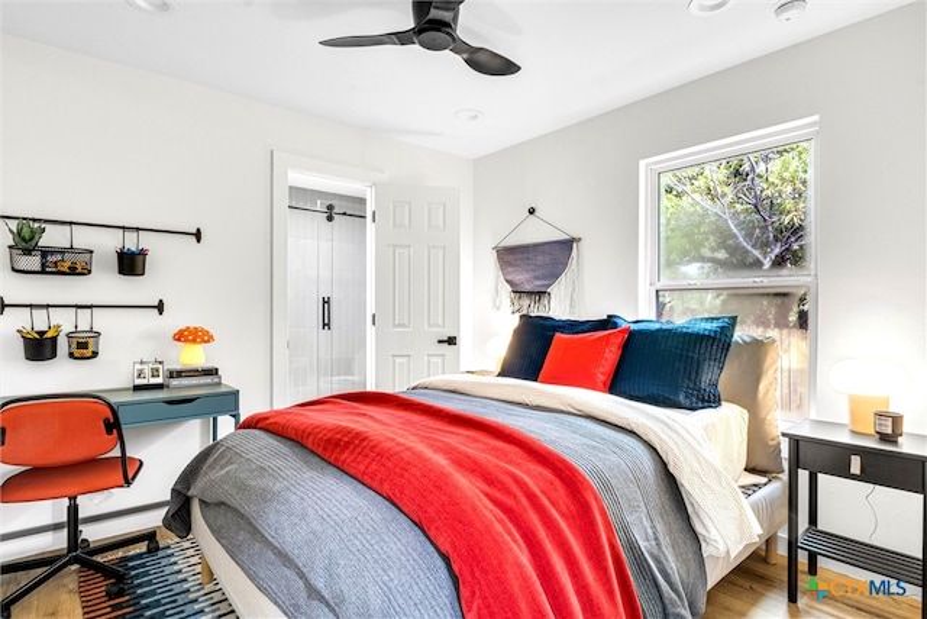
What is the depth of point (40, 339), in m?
2.391
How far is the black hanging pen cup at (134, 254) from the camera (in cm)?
266.0
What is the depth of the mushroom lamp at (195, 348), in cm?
280.9
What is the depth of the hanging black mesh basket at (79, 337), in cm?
251.8
